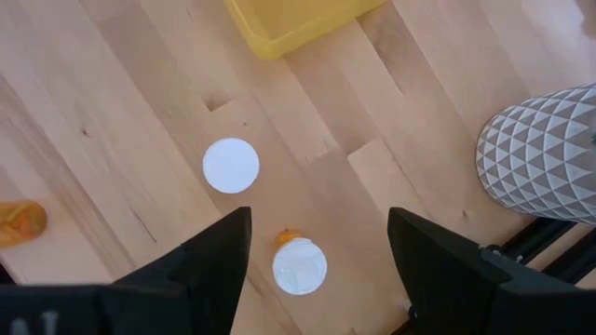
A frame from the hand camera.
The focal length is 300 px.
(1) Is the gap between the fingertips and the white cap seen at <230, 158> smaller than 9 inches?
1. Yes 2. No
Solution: 1. Yes
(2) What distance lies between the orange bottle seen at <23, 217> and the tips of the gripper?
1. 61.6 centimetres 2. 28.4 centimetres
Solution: 2. 28.4 centimetres
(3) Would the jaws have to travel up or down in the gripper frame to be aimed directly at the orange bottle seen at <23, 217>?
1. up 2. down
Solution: 2. down
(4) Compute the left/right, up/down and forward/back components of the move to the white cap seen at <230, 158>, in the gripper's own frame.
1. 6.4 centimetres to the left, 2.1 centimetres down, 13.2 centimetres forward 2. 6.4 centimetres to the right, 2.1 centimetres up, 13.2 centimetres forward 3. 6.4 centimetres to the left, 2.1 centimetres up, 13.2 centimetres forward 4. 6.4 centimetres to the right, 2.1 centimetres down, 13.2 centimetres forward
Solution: 1. 6.4 centimetres to the left, 2.1 centimetres down, 13.2 centimetres forward
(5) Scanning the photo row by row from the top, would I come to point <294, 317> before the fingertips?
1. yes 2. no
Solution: 2. no
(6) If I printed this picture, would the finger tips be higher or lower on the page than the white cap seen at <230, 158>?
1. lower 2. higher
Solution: 1. lower
